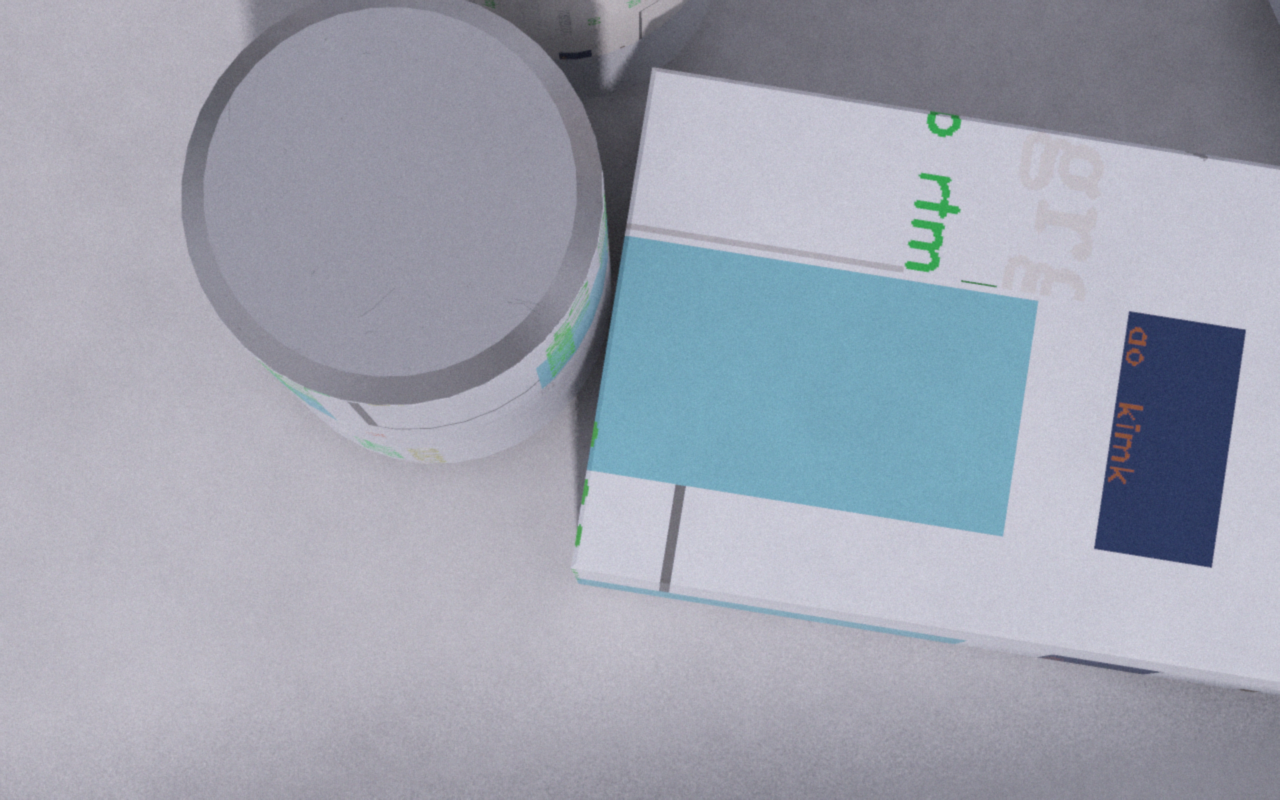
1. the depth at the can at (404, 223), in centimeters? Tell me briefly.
Roughly 51.2 cm from the viewpoint.
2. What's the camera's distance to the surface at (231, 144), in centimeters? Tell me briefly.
Looks like 51.3 cm.
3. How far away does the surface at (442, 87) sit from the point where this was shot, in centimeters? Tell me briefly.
That's 51.4 cm.
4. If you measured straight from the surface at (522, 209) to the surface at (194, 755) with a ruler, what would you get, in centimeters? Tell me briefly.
The distance is about 16.3 cm.
